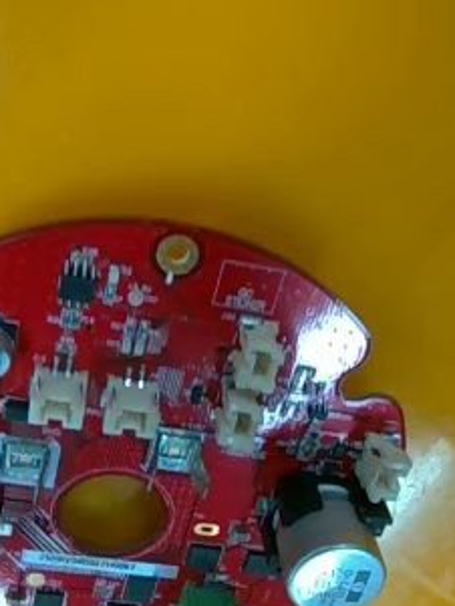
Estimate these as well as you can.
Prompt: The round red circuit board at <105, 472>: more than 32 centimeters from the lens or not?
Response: Nope

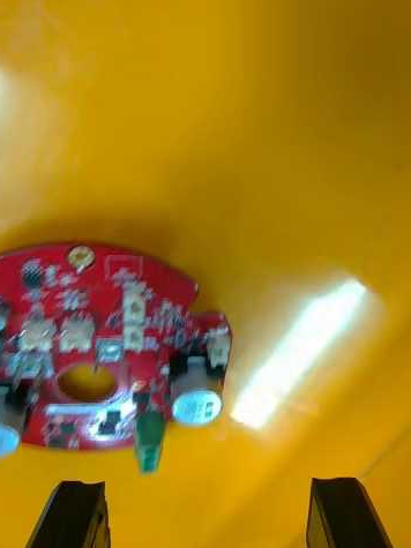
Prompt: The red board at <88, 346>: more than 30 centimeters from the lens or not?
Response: Nope

